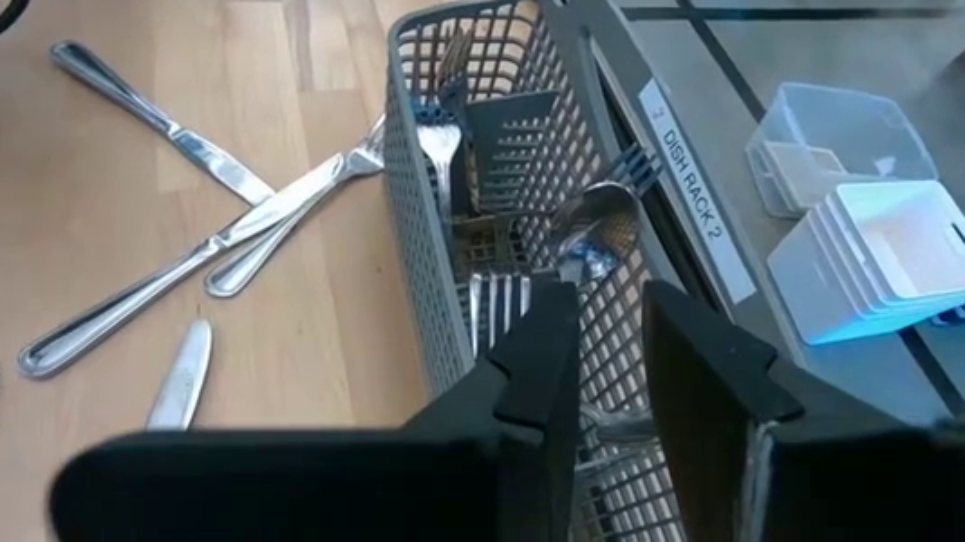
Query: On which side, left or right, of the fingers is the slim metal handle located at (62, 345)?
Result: left
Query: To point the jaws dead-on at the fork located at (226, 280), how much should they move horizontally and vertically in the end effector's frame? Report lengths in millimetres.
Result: left 206 mm, down 107 mm
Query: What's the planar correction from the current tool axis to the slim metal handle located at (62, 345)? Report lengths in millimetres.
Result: left 270 mm, down 118 mm
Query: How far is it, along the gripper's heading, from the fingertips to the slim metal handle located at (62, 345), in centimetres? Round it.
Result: around 17 cm
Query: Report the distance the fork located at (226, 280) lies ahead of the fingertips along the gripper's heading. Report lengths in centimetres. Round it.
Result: around 22 cm
